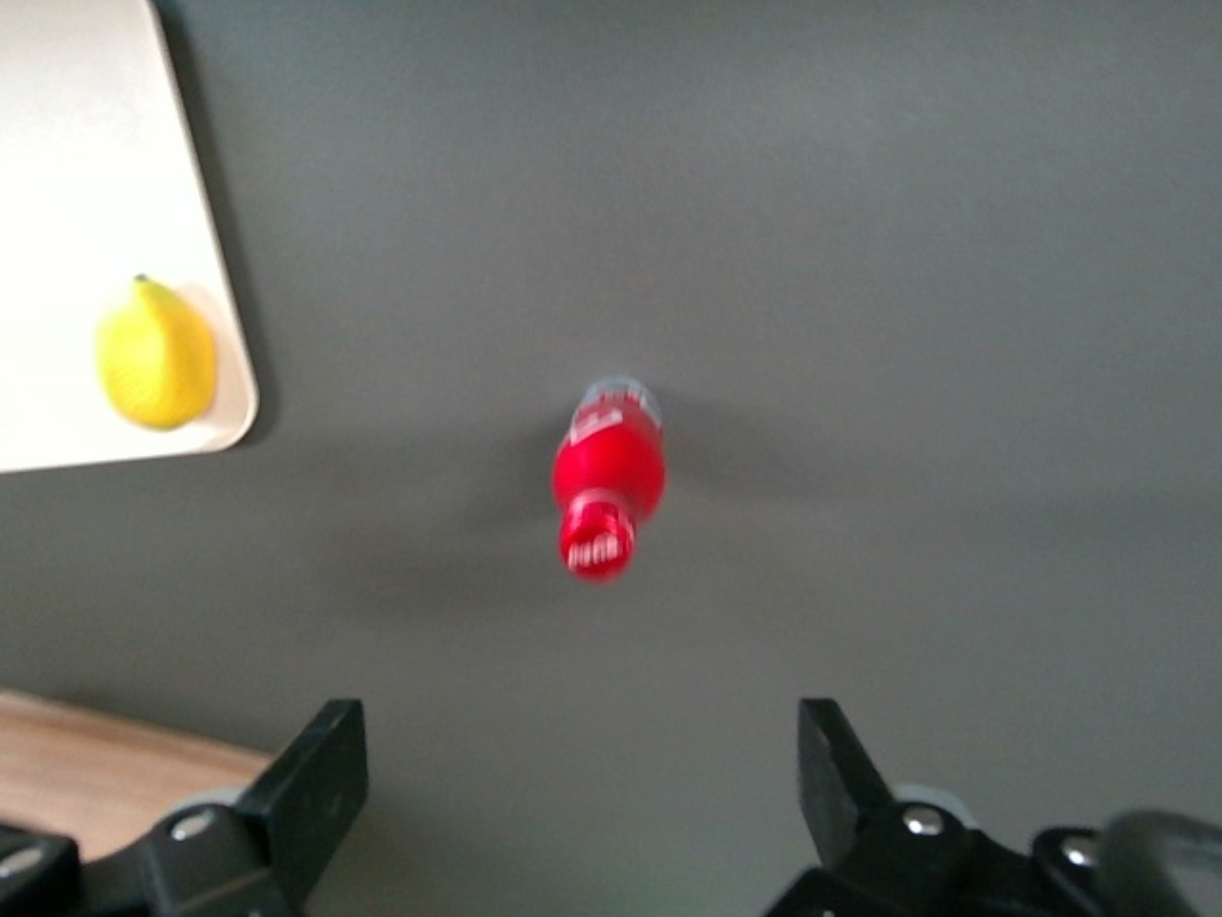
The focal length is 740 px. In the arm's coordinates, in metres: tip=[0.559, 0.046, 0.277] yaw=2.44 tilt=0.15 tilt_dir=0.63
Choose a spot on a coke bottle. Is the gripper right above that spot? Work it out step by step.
Coke bottle: at (608, 478)
Spot straight below the gripper: (605, 517)
Offset right in the image ≈ 0.000 m
Offset up in the image ≈ 0.006 m
Image right, in the arm's axes = (cos(yaw), sin(yaw)) = (cos(2.44), sin(2.44)) = (-0.764, 0.645)
Image up, in the arm's axes = (-sin(yaw), cos(yaw)) = (-0.645, -0.764)
Move = offset right × image right + offset up × image up = 0.000 × (-0.764, 0.645) + 0.006 × (-0.645, -0.764) = (-0.004, -0.005) m
Goal = tip + move = (0.559, 0.046) + (-0.004, -0.005) = (0.555, 0.041) m
Distance to move = √((-0.004)² + (-0.005)²) = 0.006 m
Lined up (within 0.02 m)? 0.006 < 0.02, so yes
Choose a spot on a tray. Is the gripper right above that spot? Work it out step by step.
Tray: at (77, 230)
Spot straight below the gripper: (605, 517)
Offset right in the image ≈ -0.301 m
Offset up in the image ≈ 0.111 m
Image right, in the arm's axes = (cos(yaw), sin(yaw)) = (cos(2.44), sin(2.44)) = (-0.764, 0.645)
Image up, in the arm's axes = (-sin(yaw), cos(yaw)) = (-0.645, -0.764)
Move = offset right × image right + offset up × image up = -0.301 × (-0.764, 0.645) + 0.111 × (-0.645, -0.764) = (0.158, -0.279) m
Goal = tip + move = (0.559, 0.046) + (0.158, -0.279) = (0.717, -0.233) m
Distance to move = √(0.158² + (-0.279)²) = 0.321 m
Lined up (within 0.02 m)? 0.321 ≥ 0.02, so no
